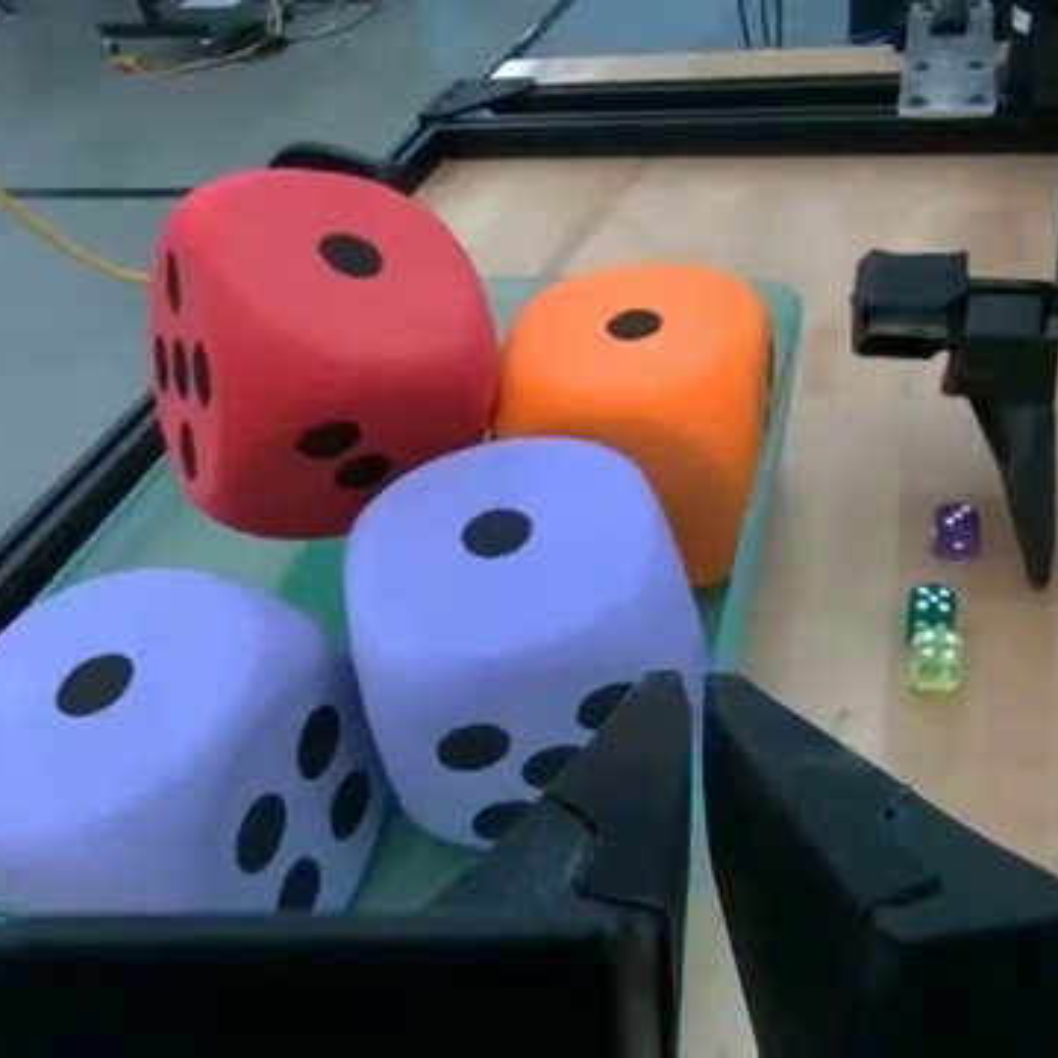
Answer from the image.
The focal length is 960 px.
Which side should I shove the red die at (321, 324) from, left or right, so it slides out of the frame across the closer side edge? Right
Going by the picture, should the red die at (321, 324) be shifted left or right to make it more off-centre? Left
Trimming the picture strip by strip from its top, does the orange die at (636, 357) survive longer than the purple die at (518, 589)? No
